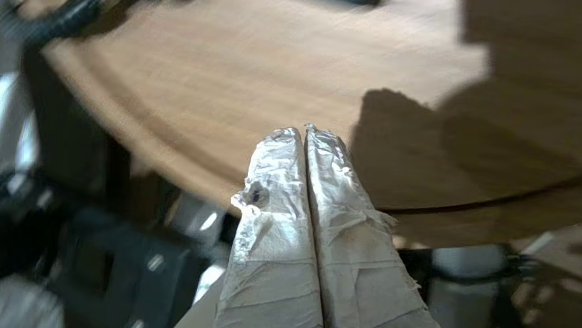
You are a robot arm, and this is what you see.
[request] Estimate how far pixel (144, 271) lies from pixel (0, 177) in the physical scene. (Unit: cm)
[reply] Measured point to point, pixel (0, 177) and pixel (144, 271) are 24.0 cm apart.
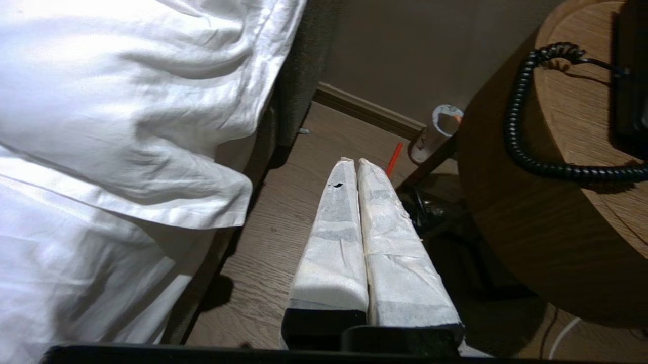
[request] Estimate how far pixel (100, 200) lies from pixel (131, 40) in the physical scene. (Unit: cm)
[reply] Measured point to point, pixel (131, 40) and pixel (100, 200) are 12.0 cm apart.
